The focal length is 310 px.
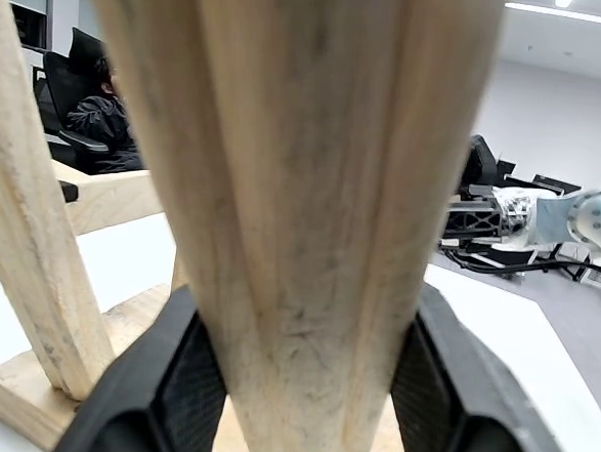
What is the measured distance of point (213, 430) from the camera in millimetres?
71

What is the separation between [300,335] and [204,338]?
0.072 feet

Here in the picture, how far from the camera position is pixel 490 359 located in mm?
57

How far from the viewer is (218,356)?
7.0 centimetres

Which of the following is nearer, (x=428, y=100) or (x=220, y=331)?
(x=428, y=100)

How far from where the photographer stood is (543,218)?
0.960ft

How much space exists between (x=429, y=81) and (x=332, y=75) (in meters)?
0.013

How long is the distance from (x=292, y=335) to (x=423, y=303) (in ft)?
0.098

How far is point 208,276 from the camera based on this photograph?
0.058 metres

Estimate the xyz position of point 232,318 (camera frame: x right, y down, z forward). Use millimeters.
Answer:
(-14, 19, 63)

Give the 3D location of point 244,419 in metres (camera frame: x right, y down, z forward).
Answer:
(-0.015, 0.052, 0.081)

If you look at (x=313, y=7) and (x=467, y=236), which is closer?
(x=313, y=7)

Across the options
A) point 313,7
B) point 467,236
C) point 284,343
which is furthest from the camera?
point 467,236

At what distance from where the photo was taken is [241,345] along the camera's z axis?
6.6cm

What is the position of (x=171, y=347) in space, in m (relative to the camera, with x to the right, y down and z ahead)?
(-0.025, 0.024, 0.059)

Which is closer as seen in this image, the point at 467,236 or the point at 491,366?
the point at 491,366

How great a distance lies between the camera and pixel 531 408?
52 mm

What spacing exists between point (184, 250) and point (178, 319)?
0.060 ft

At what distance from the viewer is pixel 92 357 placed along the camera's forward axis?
182 millimetres

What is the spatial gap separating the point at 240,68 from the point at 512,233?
327 millimetres

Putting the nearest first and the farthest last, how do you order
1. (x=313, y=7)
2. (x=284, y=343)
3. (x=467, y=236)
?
(x=313, y=7)
(x=284, y=343)
(x=467, y=236)

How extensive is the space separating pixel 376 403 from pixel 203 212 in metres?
0.063

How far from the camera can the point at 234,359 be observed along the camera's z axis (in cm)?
6.9
